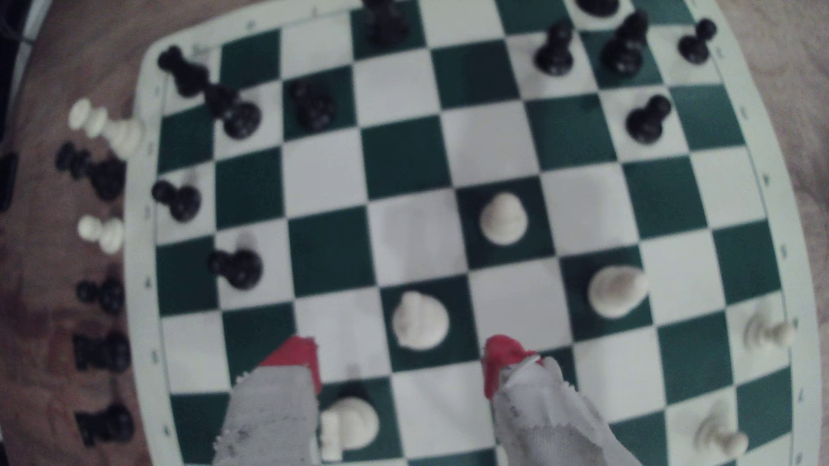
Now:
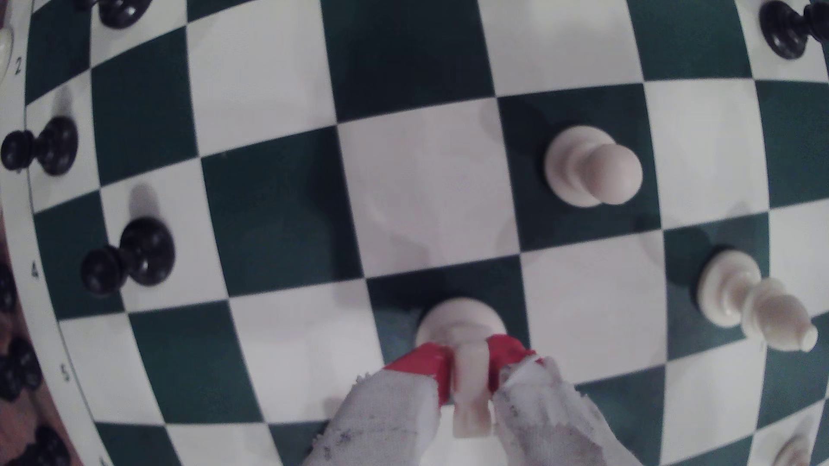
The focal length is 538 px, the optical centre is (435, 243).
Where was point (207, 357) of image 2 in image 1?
[273, 340]
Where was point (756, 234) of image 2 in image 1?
[630, 258]
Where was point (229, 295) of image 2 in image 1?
[295, 297]
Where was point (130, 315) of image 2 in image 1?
[223, 312]
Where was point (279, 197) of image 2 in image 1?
[332, 241]
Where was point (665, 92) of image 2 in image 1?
[554, 177]
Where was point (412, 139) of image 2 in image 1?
[407, 210]
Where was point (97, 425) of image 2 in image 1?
[172, 396]
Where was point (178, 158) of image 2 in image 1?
[272, 218]
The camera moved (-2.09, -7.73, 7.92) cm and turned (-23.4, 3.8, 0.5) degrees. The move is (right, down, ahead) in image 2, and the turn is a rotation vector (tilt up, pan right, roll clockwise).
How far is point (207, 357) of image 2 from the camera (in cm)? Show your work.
In image 1: (273, 340)
Lens distortion: too large to triangulate
Estimated depth ≈ 13.1 cm
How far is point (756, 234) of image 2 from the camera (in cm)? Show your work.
In image 1: (630, 258)
Lens distortion: too large to triangulate
Estimated depth ≈ 12.2 cm
